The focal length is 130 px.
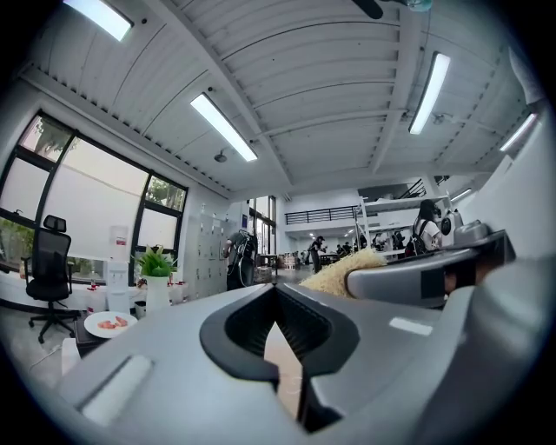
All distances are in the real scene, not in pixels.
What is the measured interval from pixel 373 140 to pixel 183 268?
444.9 centimetres

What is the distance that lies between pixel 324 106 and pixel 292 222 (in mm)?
4847

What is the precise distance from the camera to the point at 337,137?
1895mm

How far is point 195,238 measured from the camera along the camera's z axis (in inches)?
91.96

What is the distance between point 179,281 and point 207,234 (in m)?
1.163

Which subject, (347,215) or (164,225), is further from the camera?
(347,215)

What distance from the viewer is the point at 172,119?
1.386 m

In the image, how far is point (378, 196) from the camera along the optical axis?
6.315 metres

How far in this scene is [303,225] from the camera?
18.729ft

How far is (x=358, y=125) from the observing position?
5.180 ft

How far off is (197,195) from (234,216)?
4.872 feet

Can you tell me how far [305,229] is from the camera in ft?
18.569

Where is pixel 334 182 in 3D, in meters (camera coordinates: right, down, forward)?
(1.433, -0.871, 2.908)

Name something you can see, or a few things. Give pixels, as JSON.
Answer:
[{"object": "scrubber", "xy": [352, 263]}]

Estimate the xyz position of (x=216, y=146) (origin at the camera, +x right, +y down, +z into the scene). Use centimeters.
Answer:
(-104.9, -133.6, 210.4)

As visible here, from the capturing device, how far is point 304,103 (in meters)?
1.374

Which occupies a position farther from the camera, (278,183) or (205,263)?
(278,183)

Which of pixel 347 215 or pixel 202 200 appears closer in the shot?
pixel 202 200
